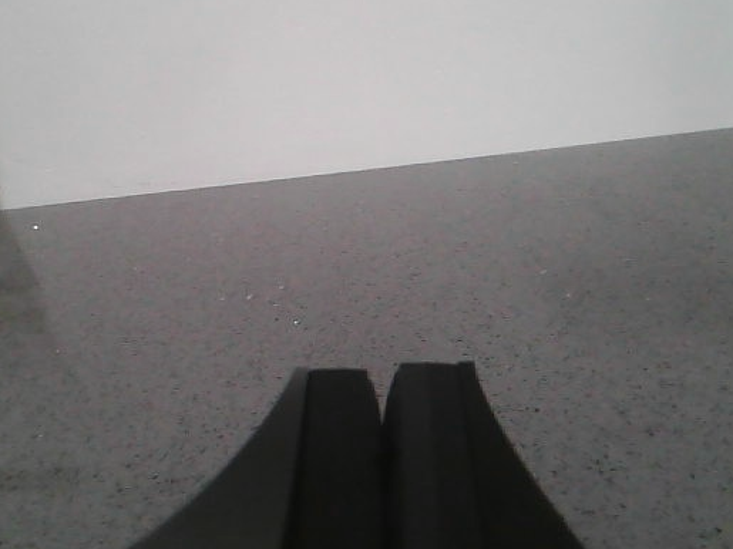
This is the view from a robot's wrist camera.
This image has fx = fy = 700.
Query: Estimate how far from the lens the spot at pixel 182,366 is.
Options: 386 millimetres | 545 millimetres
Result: 386 millimetres
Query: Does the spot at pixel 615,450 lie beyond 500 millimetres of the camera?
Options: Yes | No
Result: No
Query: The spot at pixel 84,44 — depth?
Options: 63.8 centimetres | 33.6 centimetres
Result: 63.8 centimetres
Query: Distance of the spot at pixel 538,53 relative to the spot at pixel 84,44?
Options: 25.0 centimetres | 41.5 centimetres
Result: 41.5 centimetres
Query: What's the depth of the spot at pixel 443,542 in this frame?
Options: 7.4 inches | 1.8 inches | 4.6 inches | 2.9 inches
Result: 2.9 inches
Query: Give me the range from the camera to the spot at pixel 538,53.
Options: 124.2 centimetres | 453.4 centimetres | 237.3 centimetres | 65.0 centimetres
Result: 65.0 centimetres
